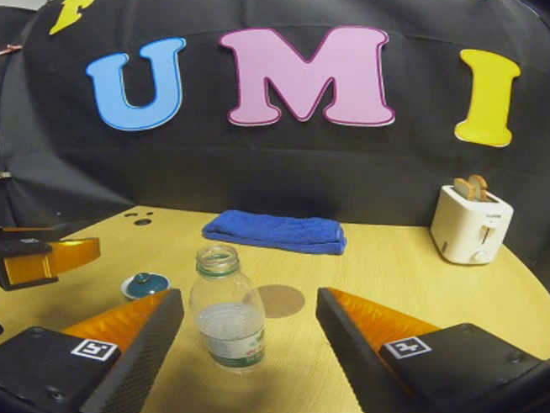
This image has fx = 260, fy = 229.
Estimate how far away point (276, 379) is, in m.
0.233
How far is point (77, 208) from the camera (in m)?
0.702
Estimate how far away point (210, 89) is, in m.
0.485
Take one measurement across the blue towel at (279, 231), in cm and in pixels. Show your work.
Real span ≈ 34.2 cm
Edges: (205, 225), (344, 238)
Span in the image = √((344 − 205)² + (238 − 225)²) = 140 px
